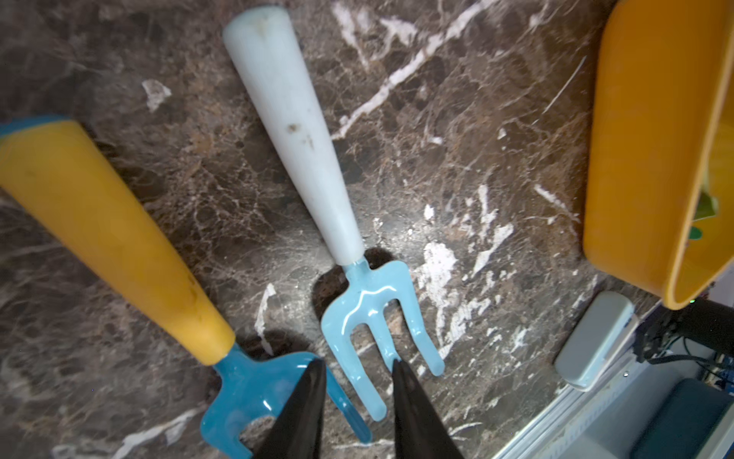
The lateral correction needed for the light blue hand rake at (x=261, y=42) is to the left.
To line the gripper up with the light blue hand rake at (x=261, y=42) in its own frame, it must move 0.102 metres up.
Moving straight along its axis, the tool tip reaches the level of the light blue hand rake at (x=261, y=42) after 0.043 metres.
